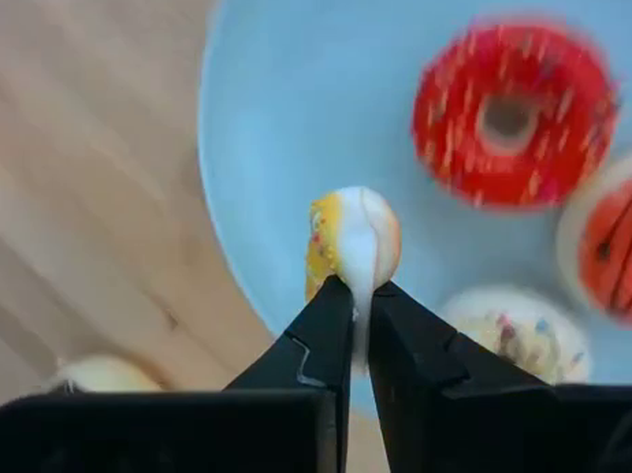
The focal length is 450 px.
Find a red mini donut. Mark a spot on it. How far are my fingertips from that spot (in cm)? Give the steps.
Where the fingertips would meet: pixel (365, 303), depth ≈ 10.9 cm
Red mini donut: pixel (515, 105), depth ≈ 11.3 cm
Forward = object depth − fingertip depth = 11.3 − 10.9 = 0.4 cm
Right of the fingertips ≈ 3.8 cm
Down from the fingertips ≈ -4.9 cm
Total distance = √(forward² + right² + down²) = √(0.4² + 3.8² + (-4.9)²) = 6.2 cm
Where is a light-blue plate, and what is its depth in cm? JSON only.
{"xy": [323, 44], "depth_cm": 14.0}
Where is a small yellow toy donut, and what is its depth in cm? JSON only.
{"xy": [354, 246], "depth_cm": 10.3}
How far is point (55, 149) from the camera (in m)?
0.203
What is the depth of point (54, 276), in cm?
23.3
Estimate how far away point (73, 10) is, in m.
0.175
